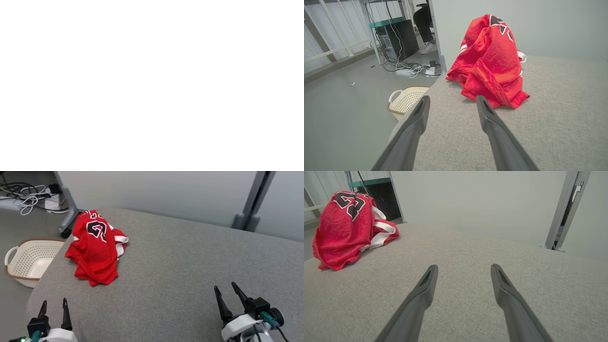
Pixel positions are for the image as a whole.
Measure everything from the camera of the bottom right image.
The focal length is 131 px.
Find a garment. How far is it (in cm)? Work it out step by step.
Position in the image: (348, 227)
Opposite edges: (330, 199), (361, 253)
Span in the image = √((361 - 330)² + (253 - 199)²) = 62 px
Real span ≈ 14.2 cm
Distance = focal length × real span / span in the image = 131 × 14.2 / 62 = 30.0 cm
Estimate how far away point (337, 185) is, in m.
1.646
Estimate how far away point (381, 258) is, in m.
0.317
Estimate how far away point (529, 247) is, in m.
0.342
